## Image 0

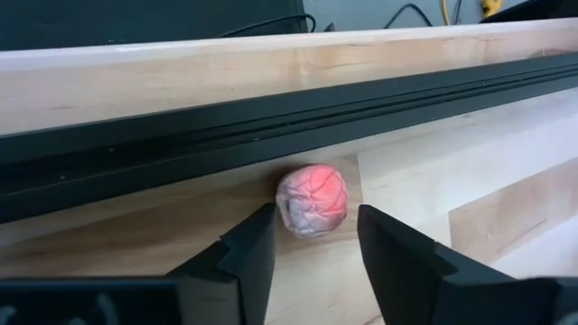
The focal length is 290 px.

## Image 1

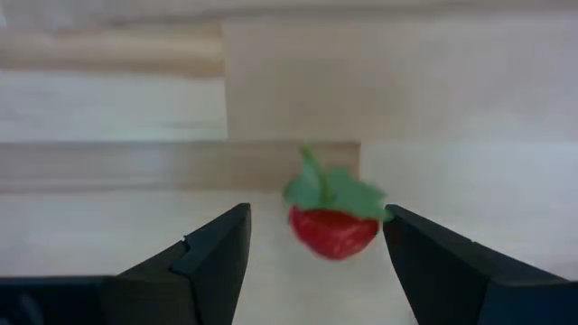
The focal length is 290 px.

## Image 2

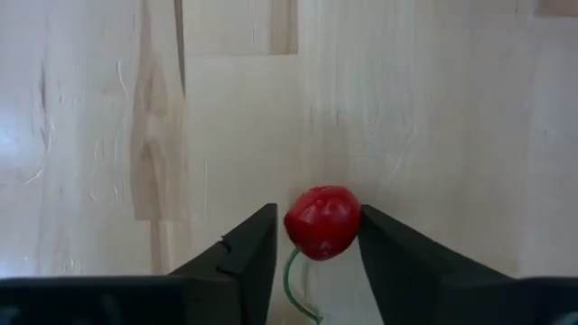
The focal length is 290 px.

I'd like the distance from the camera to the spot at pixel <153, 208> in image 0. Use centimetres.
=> Estimated at 9.7 centimeters.
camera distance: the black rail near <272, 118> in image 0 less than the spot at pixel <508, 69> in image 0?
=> Yep.
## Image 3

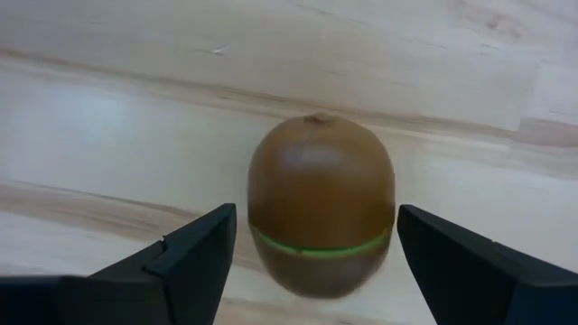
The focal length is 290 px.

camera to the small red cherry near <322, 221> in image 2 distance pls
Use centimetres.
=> Estimated at 9.5 centimeters.
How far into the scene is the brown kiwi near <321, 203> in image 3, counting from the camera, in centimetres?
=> The camera is 10.1 centimeters from the brown kiwi near <321, 203> in image 3.
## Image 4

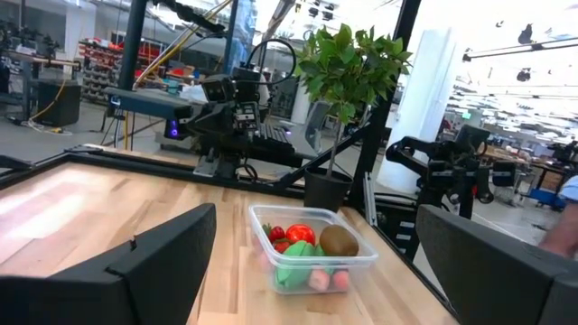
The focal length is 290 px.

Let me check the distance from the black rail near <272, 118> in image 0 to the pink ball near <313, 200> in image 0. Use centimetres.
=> I get 3.2 centimeters.
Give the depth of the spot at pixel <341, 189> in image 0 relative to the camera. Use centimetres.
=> 10.8 centimeters, roughly.
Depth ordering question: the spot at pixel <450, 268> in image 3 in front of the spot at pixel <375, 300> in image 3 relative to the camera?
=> Yep.
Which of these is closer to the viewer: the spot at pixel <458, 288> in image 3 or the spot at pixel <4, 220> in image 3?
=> The spot at pixel <458, 288> in image 3, by the look of it.
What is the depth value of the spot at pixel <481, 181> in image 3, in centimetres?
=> Maybe 16.6 centimeters.
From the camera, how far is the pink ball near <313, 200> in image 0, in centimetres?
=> Approximately 10.2 centimeters.
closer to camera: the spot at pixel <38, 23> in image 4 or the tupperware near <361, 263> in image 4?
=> The tupperware near <361, 263> in image 4 is closest.
